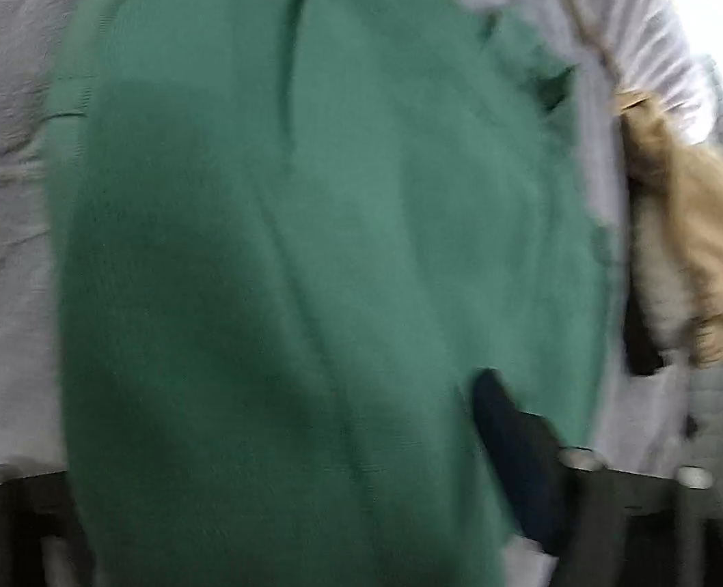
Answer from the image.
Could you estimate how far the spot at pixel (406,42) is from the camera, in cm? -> about 13.7 cm
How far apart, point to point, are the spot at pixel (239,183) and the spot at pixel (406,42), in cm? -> about 9.6 cm
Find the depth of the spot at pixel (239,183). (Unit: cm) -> about 8.8 cm
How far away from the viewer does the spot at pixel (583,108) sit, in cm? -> about 43.4 cm
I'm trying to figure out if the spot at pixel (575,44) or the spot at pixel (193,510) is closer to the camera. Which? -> the spot at pixel (193,510)
